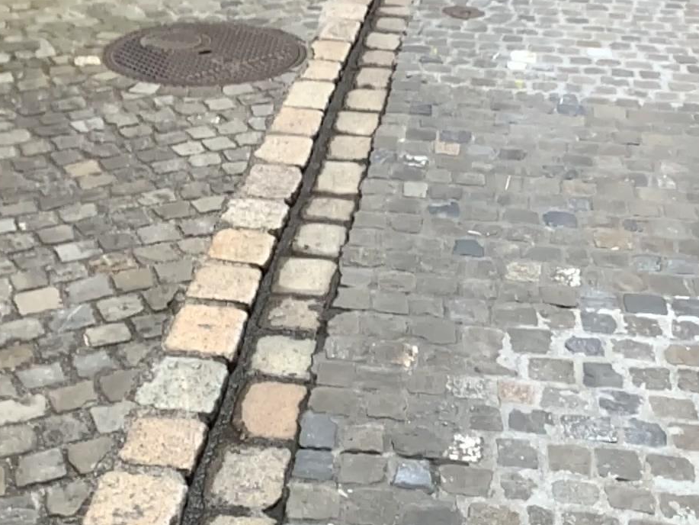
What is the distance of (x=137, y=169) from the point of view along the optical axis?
3.45 metres

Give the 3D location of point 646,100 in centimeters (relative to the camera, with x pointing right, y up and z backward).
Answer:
(103, 57, -421)

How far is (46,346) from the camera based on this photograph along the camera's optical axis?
2606 millimetres

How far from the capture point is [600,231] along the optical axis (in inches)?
129

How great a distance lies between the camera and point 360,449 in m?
2.40

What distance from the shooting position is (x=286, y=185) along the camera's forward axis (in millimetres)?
3390

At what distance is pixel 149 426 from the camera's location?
2.36 meters

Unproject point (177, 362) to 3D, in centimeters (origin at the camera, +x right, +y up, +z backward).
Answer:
(-36, -21, -257)

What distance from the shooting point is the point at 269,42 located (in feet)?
14.7

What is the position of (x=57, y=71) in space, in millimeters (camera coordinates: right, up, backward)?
(-1035, 675, -4220)

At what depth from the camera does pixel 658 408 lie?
2.57m

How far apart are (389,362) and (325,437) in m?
0.30

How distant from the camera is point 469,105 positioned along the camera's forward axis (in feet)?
13.4
